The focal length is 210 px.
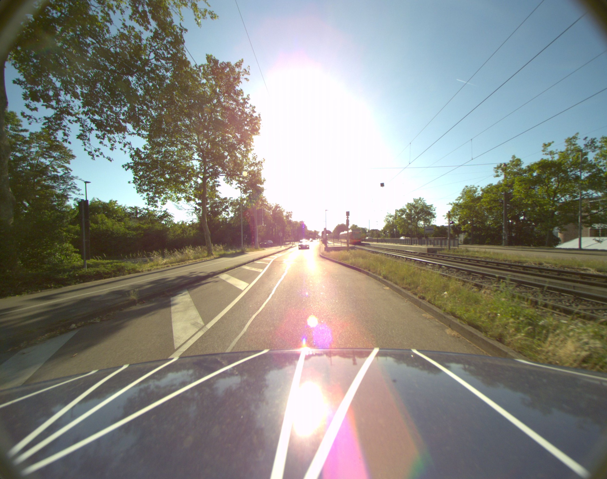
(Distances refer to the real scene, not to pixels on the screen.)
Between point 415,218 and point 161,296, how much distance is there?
61.6 meters

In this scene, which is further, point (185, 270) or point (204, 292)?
point (185, 270)

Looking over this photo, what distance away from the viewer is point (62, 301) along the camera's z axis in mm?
5906

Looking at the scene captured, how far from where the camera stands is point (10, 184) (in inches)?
283

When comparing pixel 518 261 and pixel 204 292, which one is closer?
pixel 204 292

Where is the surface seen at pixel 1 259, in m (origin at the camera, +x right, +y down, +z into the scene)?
(-8.41, 0.49, 5.91)

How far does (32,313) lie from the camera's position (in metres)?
5.03

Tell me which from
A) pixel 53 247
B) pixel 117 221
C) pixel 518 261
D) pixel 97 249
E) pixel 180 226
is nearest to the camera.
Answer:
pixel 53 247

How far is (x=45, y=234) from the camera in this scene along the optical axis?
23.9ft

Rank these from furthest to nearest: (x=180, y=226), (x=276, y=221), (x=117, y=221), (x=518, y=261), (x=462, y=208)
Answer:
1. (x=276, y=221)
2. (x=180, y=226)
3. (x=462, y=208)
4. (x=117, y=221)
5. (x=518, y=261)

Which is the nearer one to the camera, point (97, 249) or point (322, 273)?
point (322, 273)

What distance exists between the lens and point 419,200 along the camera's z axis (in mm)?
59668

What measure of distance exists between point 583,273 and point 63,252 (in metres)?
19.1

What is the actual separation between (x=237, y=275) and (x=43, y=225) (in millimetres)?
6884

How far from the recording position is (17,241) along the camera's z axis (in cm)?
626

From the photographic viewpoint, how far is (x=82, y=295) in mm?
6684

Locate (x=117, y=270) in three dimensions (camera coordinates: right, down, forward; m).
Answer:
(-8.12, 1.26, 9.23)

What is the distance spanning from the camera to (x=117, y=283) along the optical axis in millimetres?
8344

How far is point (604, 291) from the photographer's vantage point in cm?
549

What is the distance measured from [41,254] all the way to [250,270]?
8024 mm

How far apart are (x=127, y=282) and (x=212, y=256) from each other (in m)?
10.1

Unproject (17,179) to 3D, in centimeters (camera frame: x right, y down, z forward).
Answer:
(-979, -214, 727)

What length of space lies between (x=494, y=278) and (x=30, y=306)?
13340mm
